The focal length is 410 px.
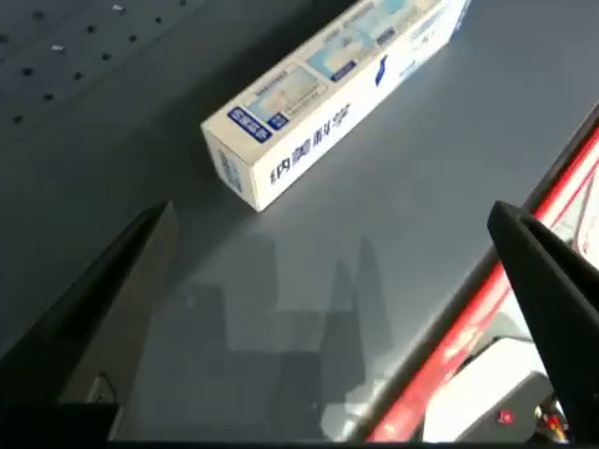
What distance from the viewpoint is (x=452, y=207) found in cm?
26.3

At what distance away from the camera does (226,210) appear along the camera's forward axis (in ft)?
0.897

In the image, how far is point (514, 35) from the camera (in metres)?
0.330

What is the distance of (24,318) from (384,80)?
0.279 meters

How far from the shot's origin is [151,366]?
9.16 inches

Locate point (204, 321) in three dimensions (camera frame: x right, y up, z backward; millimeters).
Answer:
(-56, -58, -242)

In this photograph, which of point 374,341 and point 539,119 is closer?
point 374,341

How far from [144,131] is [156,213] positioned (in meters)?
0.216

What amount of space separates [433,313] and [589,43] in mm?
264

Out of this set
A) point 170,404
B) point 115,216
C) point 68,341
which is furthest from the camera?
point 115,216

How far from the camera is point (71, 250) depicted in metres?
0.269

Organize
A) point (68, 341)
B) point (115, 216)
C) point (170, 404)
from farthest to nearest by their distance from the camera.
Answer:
point (115, 216), point (170, 404), point (68, 341)

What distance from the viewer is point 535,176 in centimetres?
26.9

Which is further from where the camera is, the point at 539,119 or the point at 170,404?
the point at 539,119

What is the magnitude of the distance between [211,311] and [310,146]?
118mm

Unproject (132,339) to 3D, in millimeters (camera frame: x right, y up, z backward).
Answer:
(-38, -26, -93)

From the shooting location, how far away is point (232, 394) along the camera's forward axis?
22.3 centimetres

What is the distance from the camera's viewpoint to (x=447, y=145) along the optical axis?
0.935ft

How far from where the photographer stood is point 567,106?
0.293 meters

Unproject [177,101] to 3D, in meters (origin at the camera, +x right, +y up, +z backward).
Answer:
(-0.093, 0.095, -0.318)

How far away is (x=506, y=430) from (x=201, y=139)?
0.966 metres

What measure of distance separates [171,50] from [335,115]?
0.569ft
